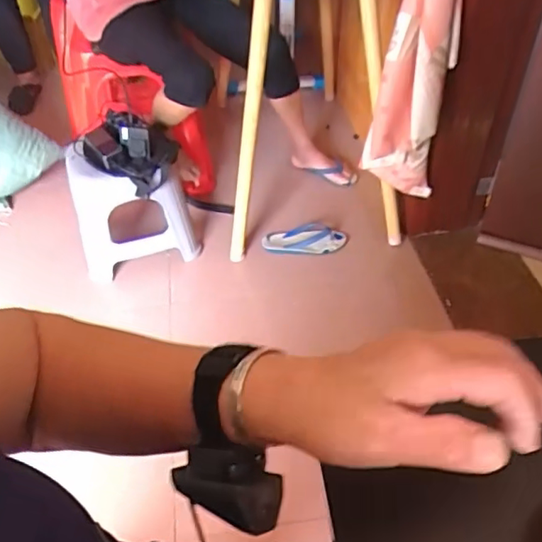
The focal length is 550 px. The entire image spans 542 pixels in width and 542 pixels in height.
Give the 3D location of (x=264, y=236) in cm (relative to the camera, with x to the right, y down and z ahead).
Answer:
(-2.0, -10.3, 164.1)

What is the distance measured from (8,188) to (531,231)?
155.3cm

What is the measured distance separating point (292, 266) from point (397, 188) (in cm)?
37.3

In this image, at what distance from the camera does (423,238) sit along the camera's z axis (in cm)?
169.6

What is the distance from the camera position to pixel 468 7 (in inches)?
46.21

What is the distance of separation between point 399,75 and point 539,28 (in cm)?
35.4

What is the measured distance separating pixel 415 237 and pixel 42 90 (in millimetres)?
1535

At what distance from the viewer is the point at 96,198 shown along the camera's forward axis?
54.75 inches

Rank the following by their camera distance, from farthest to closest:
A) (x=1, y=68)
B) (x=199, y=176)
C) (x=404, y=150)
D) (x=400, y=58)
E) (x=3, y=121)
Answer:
(x=1, y=68) → (x=199, y=176) → (x=3, y=121) → (x=404, y=150) → (x=400, y=58)

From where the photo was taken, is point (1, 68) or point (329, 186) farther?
point (1, 68)

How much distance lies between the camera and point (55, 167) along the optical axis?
5.544 feet

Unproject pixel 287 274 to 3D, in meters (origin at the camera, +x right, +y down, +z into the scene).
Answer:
(0.049, 0.011, 1.618)

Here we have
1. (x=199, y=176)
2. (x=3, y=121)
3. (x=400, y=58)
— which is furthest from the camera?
(x=199, y=176)

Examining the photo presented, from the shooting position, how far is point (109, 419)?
14.05 inches

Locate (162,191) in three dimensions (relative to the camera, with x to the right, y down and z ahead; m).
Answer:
(-0.278, -0.204, 1.406)

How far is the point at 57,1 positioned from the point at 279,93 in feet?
2.495

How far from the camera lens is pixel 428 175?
4.829 feet

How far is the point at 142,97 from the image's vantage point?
6.032ft

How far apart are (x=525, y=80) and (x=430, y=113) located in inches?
11.75

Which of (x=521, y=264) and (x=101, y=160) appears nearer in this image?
(x=101, y=160)

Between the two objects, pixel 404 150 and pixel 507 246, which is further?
pixel 507 246

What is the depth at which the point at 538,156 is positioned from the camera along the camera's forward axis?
57.61 inches

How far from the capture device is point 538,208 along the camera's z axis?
1510mm
